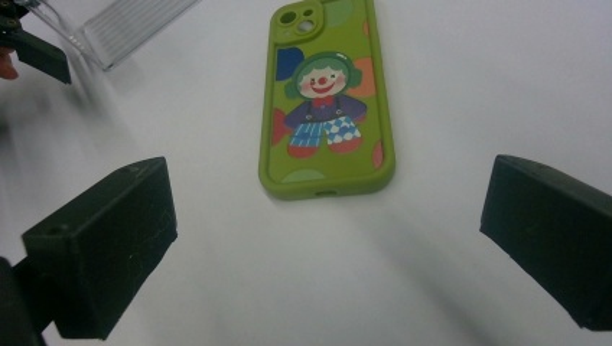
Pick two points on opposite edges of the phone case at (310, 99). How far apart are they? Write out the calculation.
True span ~ 7.5 cm
Edge pixels: (266, 99), (386, 99)
Span in the image = 386 - 266 = 120 px
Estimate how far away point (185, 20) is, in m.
0.28
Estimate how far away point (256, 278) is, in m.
0.17
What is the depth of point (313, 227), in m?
0.17
